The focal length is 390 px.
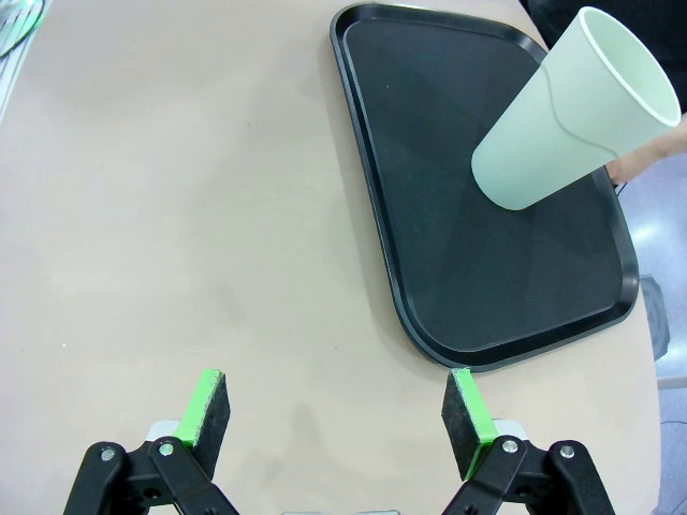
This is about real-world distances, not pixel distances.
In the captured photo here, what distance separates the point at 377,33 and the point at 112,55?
25.3cm

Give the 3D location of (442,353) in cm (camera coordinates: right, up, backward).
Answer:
(6.5, -5.8, -25.1)

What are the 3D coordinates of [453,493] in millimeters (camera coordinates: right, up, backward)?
(77, -161, -237)

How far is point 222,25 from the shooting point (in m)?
0.301

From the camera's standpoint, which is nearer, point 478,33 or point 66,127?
point 66,127

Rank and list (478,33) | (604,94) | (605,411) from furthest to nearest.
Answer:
(478,33), (605,411), (604,94)

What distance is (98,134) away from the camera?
0.830 feet

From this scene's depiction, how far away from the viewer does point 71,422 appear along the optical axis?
7.86 inches

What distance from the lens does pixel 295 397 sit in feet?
0.775

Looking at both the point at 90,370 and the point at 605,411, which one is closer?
the point at 90,370

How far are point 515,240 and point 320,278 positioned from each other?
161mm

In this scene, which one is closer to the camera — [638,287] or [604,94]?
[604,94]

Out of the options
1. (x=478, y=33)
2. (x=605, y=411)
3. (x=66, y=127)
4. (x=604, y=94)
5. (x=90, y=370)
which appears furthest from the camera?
(x=478, y=33)

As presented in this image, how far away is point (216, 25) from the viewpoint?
300 millimetres

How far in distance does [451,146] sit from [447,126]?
21 mm

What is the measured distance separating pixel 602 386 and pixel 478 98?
0.289m

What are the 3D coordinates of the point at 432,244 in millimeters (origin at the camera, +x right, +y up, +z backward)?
(63, 17, -277)

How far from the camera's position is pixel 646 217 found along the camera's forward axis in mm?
1578

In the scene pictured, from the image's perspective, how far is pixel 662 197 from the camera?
65.66 inches

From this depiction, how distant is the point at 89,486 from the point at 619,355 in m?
0.389

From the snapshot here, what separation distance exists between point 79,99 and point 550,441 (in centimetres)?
48.4

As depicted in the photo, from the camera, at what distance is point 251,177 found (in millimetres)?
269

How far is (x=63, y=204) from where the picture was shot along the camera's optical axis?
0.235m
